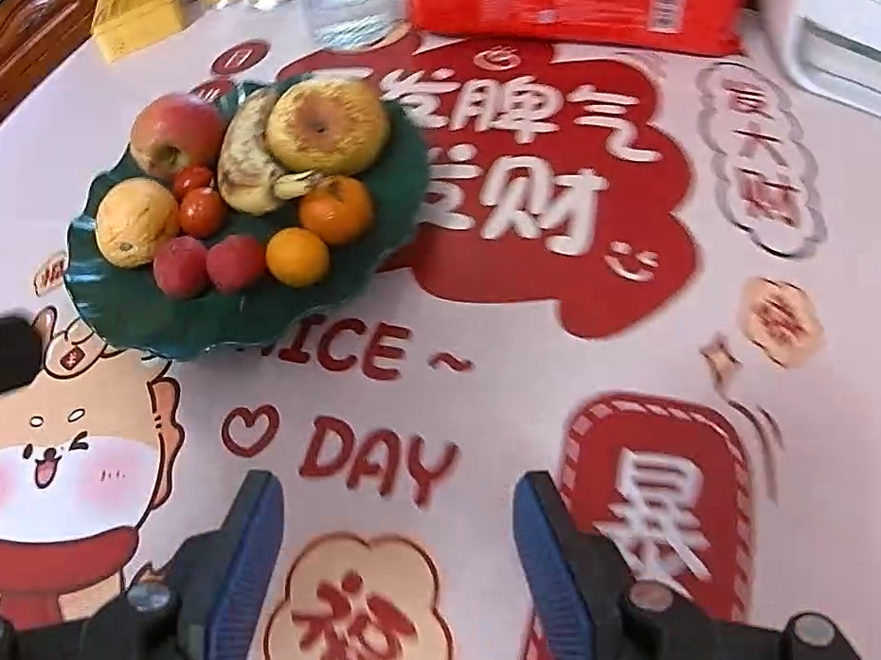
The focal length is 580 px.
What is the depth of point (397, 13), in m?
0.47
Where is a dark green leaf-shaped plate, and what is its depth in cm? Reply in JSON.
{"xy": [118, 303], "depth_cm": 31.4}
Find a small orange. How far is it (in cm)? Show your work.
Pixel: (297, 257)
Opposite edges: (274, 235), (320, 280)
Apparent span = sqrt((320 - 274)**2 + (280 - 235)**2) = 64 px
True span ~ 3.5 cm
Depth = focal length * true span / apparent span = 580 * 3.5 / 64 = 31.7 cm
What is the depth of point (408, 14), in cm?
46.7
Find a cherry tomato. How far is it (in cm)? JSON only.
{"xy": [203, 213], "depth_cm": 32.9}
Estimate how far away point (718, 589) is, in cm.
20.4
